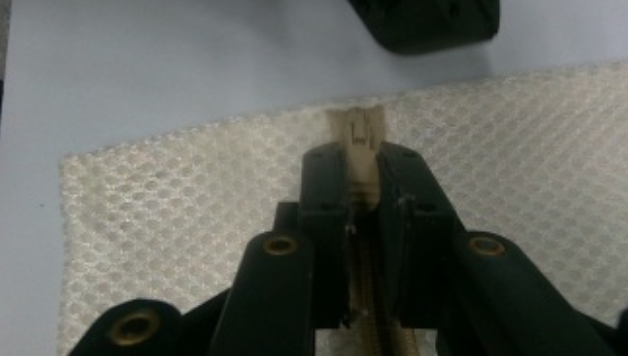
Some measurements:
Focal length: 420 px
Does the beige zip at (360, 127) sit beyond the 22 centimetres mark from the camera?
No
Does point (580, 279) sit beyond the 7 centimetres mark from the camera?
Yes
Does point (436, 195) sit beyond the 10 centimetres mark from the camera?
No
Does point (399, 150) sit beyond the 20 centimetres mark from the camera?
No
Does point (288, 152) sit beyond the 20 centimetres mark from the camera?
No
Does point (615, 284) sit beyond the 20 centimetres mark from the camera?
No
